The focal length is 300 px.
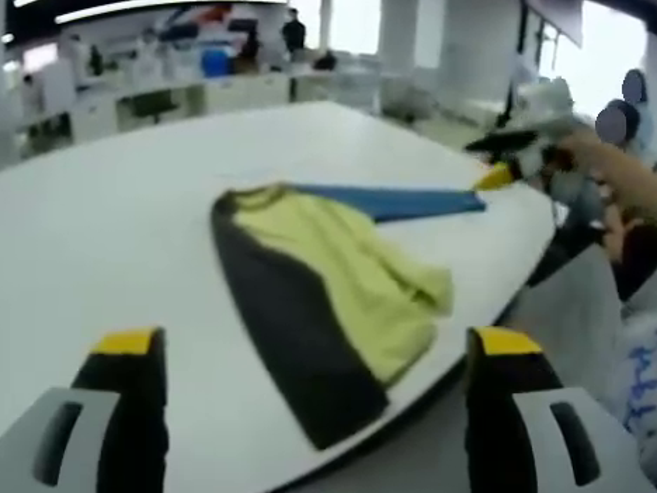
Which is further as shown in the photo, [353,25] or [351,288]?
[353,25]

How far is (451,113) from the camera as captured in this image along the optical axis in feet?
15.495

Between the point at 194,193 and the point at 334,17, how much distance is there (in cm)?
686.7

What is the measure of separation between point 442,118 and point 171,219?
5.115m

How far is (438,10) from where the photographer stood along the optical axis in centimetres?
336.7

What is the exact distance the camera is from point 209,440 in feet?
0.738

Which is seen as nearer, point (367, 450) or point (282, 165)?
point (367, 450)

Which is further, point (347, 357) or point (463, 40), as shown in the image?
point (463, 40)

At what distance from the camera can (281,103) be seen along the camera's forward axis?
2490mm

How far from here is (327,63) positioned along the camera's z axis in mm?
2864

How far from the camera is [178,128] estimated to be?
3.012 feet

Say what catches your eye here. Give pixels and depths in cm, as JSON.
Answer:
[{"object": "garment", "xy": [339, 284], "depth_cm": 40.6}, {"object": "white table", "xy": [65, 242], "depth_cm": 39.5}, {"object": "blue sleeve", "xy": [395, 202], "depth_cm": 59.7}]

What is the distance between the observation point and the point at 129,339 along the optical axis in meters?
0.092

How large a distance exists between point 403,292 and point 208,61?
8.485 feet

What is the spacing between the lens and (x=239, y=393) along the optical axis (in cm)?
27.2

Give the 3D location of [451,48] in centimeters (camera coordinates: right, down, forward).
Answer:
(226.5, -340.9, 411.7)

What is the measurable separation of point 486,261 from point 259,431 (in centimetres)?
43.2

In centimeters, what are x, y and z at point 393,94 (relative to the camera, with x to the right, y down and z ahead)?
(83.6, -185.2, 330.1)
